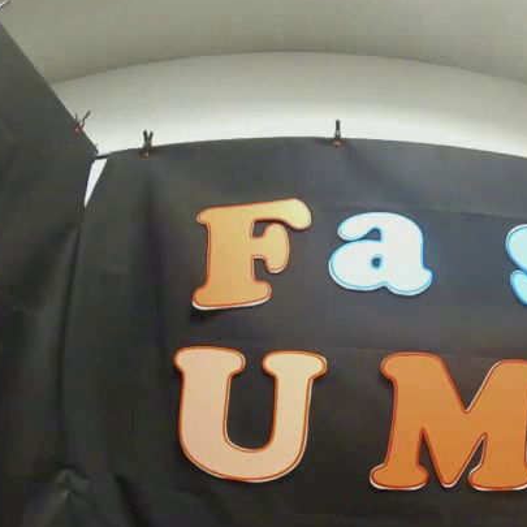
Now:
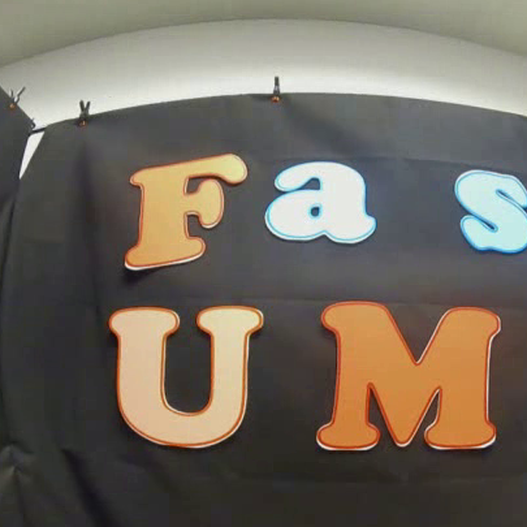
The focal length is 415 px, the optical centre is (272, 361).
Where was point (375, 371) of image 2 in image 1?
[427, 418]
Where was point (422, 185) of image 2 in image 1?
[475, 239]
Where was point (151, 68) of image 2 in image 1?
[213, 103]
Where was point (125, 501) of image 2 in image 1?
out of view
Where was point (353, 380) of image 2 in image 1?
[406, 426]
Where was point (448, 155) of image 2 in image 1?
[500, 209]
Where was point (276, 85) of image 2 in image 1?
[337, 129]
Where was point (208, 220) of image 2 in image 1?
[274, 265]
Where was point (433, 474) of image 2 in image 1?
[475, 513]
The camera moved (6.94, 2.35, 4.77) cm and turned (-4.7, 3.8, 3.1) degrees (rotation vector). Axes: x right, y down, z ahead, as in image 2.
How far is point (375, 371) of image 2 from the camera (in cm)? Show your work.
Match in image 1: (427, 418)
Lens distortion: too large to triangulate
Estimated depth ~ 75.5 cm
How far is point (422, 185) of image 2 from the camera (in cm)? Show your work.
Match in image 1: (475, 239)
Lens distortion: too large to triangulate
Estimated depth ~ 82.7 cm
